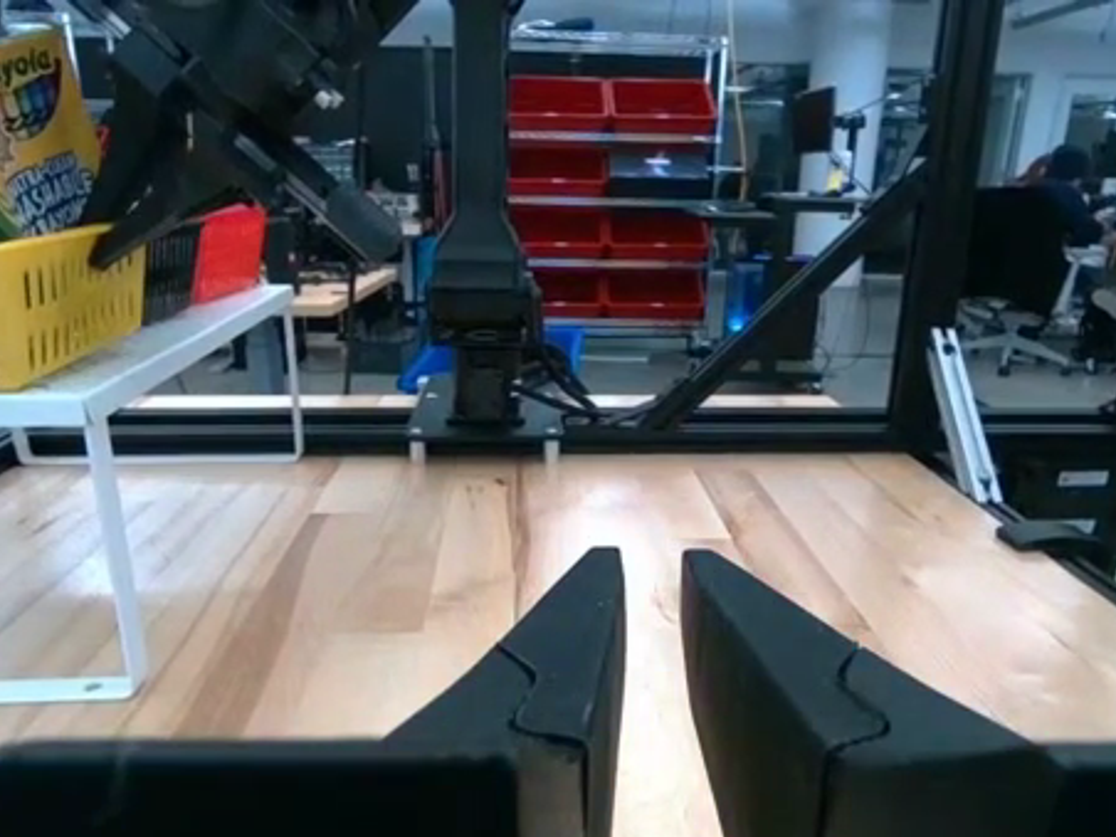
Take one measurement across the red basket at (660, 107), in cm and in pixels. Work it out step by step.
Real size ≈ 45.5 cm
Opposite edges: (613, 107), (714, 107)
Size in the image = 714 - 613 = 101 px
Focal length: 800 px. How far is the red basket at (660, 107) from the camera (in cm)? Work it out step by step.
Distance = focal length · real size / size in the image = 800 · 45.5 / 101 = 360.4 cm
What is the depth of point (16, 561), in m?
0.467
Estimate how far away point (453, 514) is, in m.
0.546
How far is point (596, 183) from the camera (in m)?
3.617
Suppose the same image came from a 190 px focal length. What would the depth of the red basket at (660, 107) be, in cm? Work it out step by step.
Distance = focal length · real size / size in the image = 190 · 45.5 / 101 = 85.6 cm
